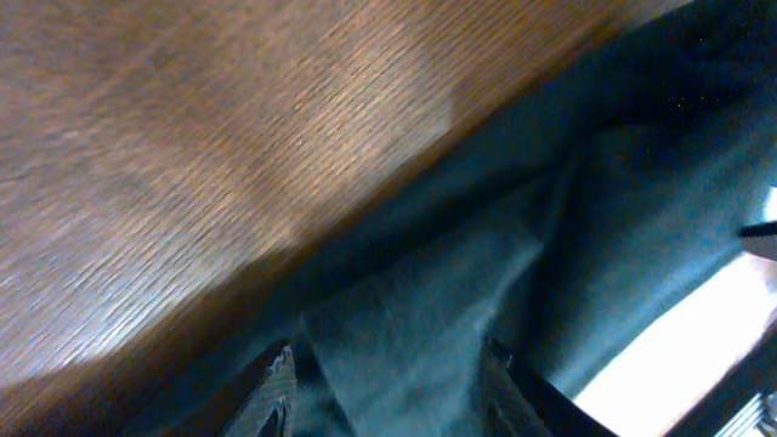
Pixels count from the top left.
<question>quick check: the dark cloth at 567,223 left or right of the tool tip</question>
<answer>Right</answer>
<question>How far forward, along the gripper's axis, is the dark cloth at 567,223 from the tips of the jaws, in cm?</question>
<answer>6.2 centimetres</answer>
